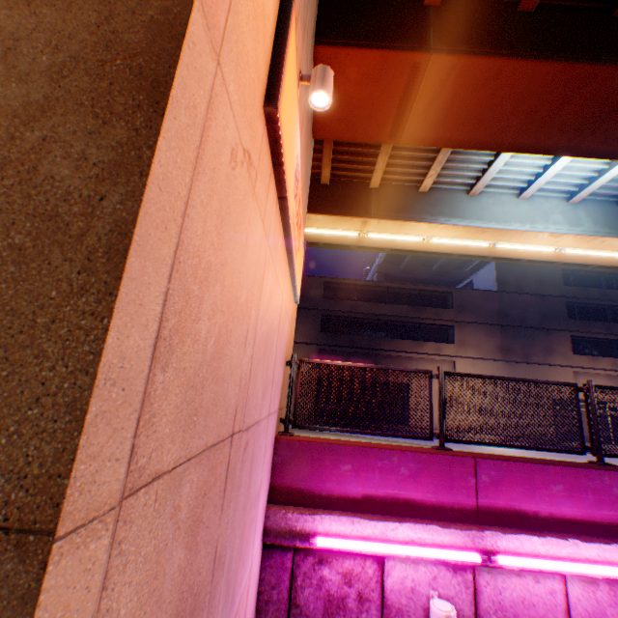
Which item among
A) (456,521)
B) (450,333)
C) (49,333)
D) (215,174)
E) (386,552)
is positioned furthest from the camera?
(450,333)

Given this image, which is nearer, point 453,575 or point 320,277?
point 453,575

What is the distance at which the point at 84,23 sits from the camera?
92 cm

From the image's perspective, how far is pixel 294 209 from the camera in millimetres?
3613

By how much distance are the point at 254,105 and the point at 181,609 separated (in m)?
2.46

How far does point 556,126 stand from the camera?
22.1 feet

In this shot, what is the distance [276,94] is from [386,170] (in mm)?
9796

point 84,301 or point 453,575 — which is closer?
point 84,301

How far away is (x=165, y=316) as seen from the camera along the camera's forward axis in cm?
93

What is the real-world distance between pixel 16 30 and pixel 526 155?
12191 mm

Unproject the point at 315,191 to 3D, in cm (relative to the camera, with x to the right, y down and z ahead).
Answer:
(23, -421, 1109)

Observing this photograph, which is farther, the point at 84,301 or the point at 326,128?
the point at 326,128

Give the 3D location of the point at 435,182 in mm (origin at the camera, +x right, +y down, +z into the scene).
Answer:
(4568, -4534, 11117)

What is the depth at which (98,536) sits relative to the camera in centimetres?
70

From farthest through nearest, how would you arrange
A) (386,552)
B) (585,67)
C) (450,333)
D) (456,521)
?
1. (450,333)
2. (585,67)
3. (456,521)
4. (386,552)

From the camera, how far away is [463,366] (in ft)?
82.9

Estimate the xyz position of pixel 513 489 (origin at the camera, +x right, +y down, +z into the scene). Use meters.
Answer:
(2.92, 2.57, 4.42)

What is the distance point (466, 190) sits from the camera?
1110 centimetres

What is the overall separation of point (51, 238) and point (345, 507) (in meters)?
4.81

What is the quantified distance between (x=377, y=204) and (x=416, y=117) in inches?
165

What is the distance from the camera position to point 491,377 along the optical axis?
5.41 m

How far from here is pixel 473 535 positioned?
408 centimetres

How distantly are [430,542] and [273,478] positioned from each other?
2226 mm
